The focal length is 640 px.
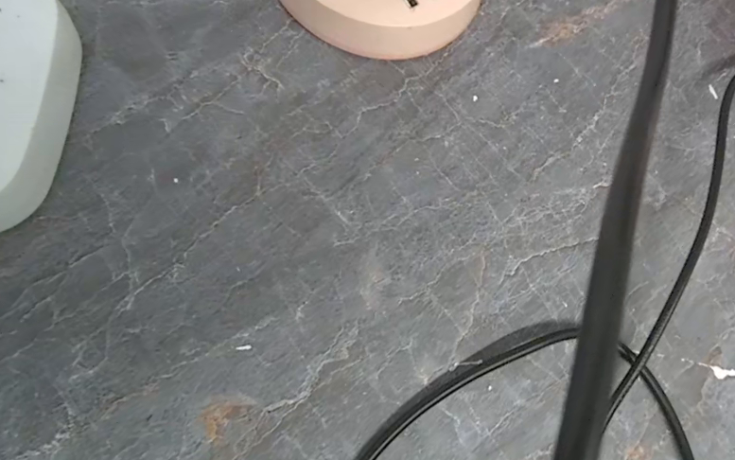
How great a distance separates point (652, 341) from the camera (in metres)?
0.273

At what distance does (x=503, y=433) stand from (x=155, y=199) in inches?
6.84

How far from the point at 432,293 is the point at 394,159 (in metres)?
0.062

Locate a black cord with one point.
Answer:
(643, 133)

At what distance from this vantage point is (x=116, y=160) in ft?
0.982

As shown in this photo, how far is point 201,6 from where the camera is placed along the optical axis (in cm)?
31.8

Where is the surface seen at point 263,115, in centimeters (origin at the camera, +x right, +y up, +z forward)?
(-4.2, 4.9, 30.8)

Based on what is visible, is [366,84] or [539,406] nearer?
[539,406]

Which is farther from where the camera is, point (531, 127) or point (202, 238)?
point (531, 127)

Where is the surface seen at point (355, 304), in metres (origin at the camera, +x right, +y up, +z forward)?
(-0.002, -0.030, 0.290)

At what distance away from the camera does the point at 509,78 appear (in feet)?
1.055

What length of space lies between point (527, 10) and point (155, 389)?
0.785 ft

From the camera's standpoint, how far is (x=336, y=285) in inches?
11.49

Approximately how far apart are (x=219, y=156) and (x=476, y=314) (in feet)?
0.422

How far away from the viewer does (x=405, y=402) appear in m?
0.281

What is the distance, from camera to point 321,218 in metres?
0.298

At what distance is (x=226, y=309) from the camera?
0.287 metres
